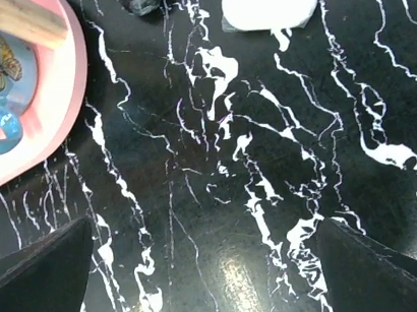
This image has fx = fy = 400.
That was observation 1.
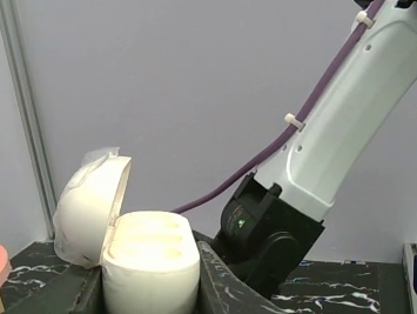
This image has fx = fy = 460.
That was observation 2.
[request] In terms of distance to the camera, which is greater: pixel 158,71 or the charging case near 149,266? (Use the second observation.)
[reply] Pixel 158,71
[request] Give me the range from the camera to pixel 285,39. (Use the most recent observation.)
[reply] 31.2 inches
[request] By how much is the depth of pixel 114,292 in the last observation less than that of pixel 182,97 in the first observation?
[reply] 8.9 inches
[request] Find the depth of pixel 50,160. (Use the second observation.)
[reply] 39.1 inches
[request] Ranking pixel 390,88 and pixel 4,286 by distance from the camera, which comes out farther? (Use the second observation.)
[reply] Pixel 4,286
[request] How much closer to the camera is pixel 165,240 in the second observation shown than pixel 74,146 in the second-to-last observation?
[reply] 9.7 inches
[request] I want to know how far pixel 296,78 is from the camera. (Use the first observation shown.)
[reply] 11.4 inches
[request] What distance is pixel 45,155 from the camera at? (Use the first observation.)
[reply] 14.3 inches
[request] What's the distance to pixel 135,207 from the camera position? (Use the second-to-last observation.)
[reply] 13.4 inches
